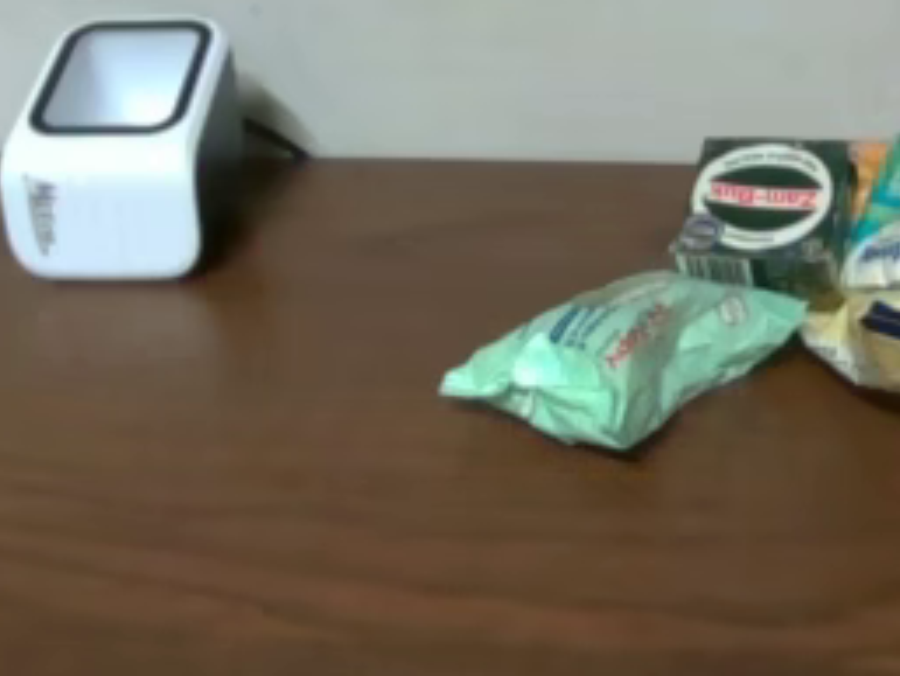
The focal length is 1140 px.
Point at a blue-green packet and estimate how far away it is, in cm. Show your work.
Location: (649, 341)
Endpoints: (590, 291), (664, 422)
Apparent size = √((664 − 590)² + (422 − 291)²) = 150 px
Actual size ≈ 5.6 cm
Distance = focal length × actual size ÷ apparent size = 1140 × 5.6 ÷ 150 = 42.6 cm
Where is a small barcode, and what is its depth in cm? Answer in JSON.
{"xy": [726, 271], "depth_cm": 44.0}
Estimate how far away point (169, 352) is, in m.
0.463
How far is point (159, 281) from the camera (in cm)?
51.3
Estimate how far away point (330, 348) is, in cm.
46.2
